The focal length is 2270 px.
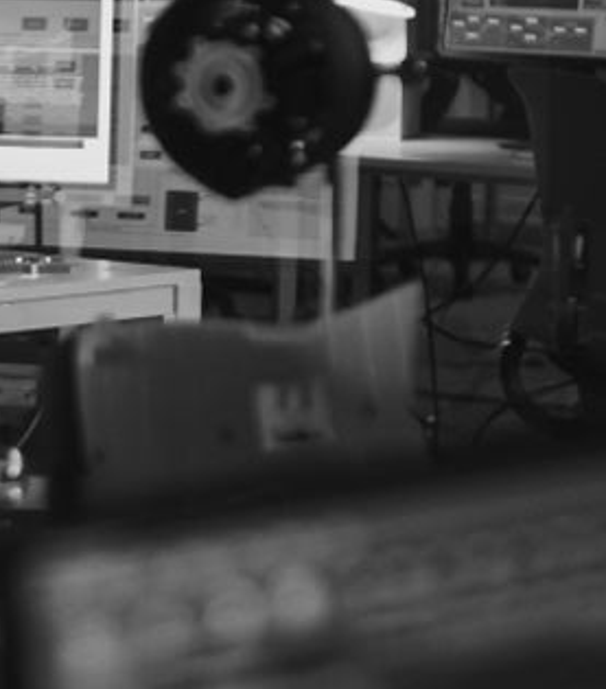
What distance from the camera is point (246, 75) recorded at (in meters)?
1.82

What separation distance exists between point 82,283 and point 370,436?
1564 millimetres

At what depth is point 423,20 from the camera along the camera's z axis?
5358 mm

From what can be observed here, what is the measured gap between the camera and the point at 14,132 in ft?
12.1

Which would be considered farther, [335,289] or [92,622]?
[335,289]

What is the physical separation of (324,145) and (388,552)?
4.78 ft

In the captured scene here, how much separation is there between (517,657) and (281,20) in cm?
143

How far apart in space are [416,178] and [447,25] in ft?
1.20

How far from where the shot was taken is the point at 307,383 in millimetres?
1861

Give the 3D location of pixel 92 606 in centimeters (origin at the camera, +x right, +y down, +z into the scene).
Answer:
(-4, 5, 39)

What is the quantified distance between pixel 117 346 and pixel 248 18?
0.30 m

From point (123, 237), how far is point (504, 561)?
3840 mm

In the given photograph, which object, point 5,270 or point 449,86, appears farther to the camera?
point 449,86

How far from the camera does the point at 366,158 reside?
5133 mm

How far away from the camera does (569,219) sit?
4.46m

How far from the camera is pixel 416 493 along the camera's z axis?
0.43 m

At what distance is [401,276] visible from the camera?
5455mm

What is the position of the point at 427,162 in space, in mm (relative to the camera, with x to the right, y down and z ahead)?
(283, -411, 5139)

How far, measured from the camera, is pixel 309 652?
1.38 feet

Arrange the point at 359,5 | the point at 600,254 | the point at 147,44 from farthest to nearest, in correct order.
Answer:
the point at 600,254 > the point at 359,5 > the point at 147,44

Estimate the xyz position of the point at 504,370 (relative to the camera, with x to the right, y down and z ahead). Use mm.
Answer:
(441, 58, 4982)

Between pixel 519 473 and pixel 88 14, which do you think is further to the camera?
pixel 88 14

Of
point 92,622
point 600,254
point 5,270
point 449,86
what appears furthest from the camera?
point 449,86
